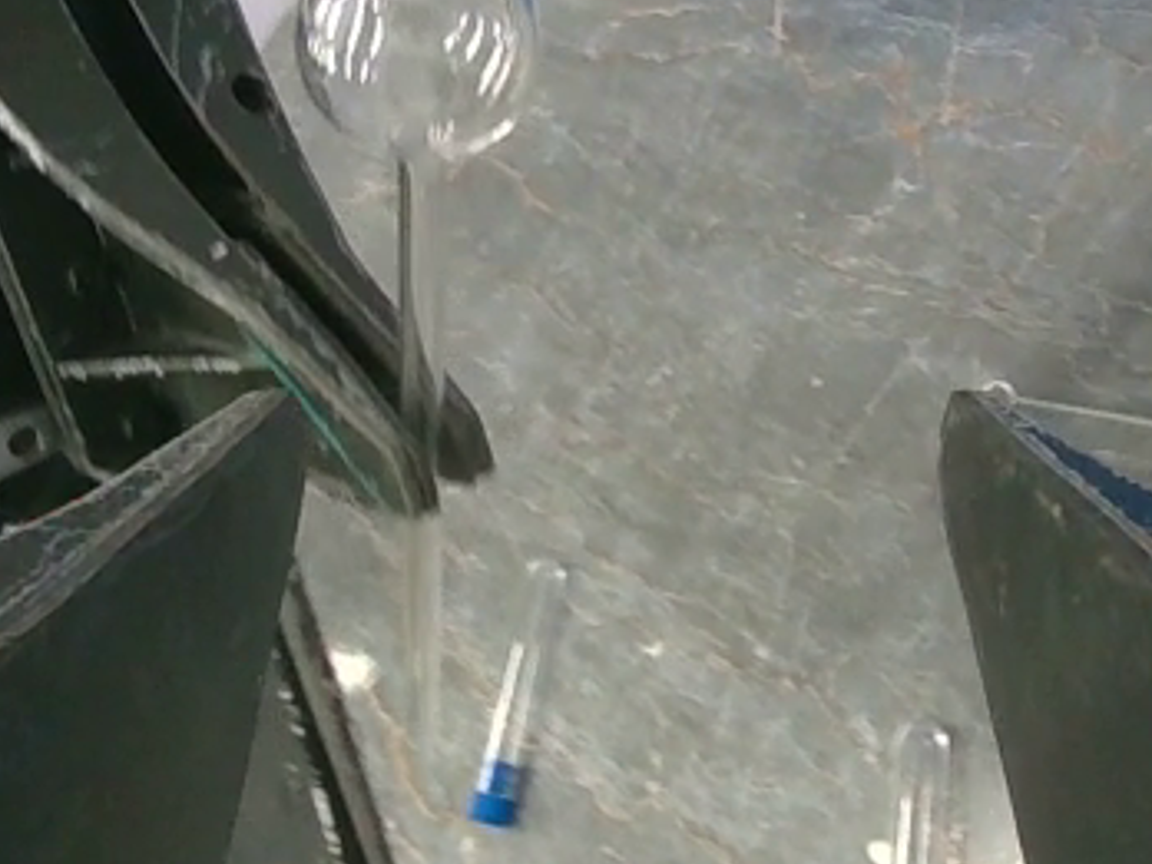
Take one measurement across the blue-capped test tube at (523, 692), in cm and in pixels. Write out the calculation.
Actual span ≈ 8.5 cm
Edges: (489, 826), (557, 563)
Span in pixels = sqrt((557 - 489)^2 + (826 - 563)^2) = 272 px
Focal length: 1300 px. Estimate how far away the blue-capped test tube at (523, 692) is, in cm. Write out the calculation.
Distance from the camera = focal length * actual span / span in pixels = 1300 * 8.5 / 272 = 40.6 cm
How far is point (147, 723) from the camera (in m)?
0.099
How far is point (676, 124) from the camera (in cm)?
50.5
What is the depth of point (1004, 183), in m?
0.388
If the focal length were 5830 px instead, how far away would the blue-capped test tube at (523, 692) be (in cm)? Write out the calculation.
Distance from the camera = focal length * actual span / span in pixels = 5830 * 8.5 / 272 = 182.2 cm
